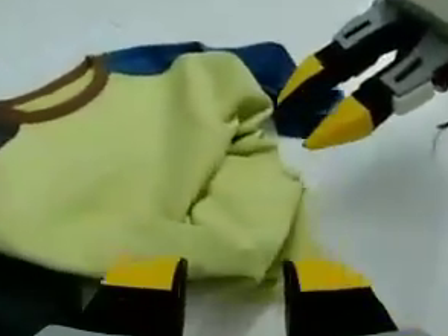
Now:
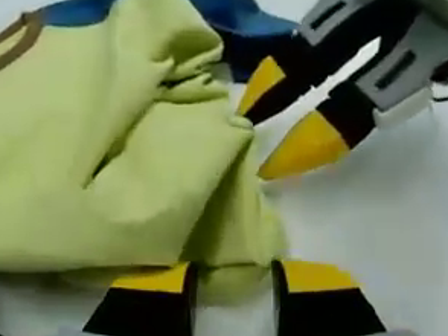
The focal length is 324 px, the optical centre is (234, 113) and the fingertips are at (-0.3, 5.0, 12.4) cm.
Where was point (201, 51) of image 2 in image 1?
[258, 111]
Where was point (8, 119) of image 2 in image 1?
[94, 157]
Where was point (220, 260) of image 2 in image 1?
[274, 272]
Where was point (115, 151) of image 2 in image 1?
[199, 198]
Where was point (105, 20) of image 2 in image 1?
[167, 73]
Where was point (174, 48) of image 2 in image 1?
[238, 110]
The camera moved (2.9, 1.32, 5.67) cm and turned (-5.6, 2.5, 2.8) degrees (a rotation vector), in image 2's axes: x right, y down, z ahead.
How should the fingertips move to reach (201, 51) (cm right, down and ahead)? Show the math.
Same point in image 1: (258, 111)
Lens distortion: small
Without the rotation = (258, 111) rotated by (5.6, -2.5, -2.8) degrees = (243, 78)
Shift in x = 243 − 201 = 42 px
Pixels from centre = 243 − 234 = 9 px
Depth = (focal length × move right − pixels from centre × move ahead) / shift = (324 × 2.9 − 9 × 5.67) / 42 = (939.6 − 51.03) / 42 = 888.57 / 42 = 21.2 cm
Right of the camera = (x − centre x) × depth / focal length = (201 − 234) × 21.2 / 324 = -2.2 cm
Down from the camera = (y − centre y) × depth / focal length = (51 − 113) × 21.2 / 324 = -4.1 cm
From the fingertips = (right, down, depth) − fingertips = (-2.2, -4.1, 21.2) − (-0.3, 5.0, 12.4) = (-1.9, -9.1, 8.8) cm
Would the fingertips close on that exact spot? no
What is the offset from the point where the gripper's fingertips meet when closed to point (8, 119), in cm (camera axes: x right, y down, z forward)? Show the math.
Same point in image 1: (94, 157)
Lens distortion: too large to triangulate
Estimated depth ≈ 17.4 cm
Right of the camera ≈ -14.8 cm
Down from the camera ≈ 0.4 cm
From the fingertips = (right, down, depth) − fingertips = (-14.8, 0.4, 17.4) − (-0.3, 5.0, 12.4) = (-14.5, -4.6, 5.0) cm
Would the fingertips close on that exact spot? no
